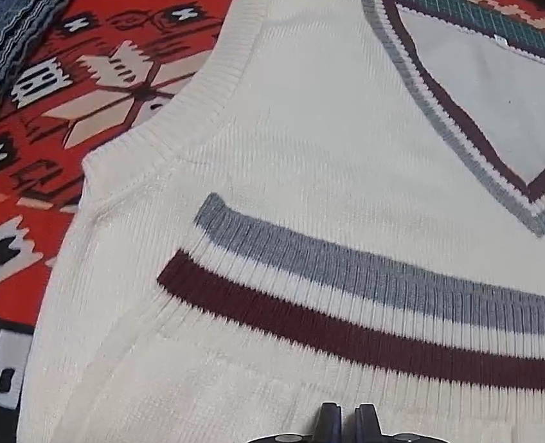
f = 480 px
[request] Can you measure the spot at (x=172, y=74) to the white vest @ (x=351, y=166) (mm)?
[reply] About 108 millimeters.
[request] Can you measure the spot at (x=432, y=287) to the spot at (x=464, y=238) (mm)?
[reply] About 33 millimeters.
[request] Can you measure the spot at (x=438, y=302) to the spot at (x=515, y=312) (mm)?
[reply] About 38 millimeters.
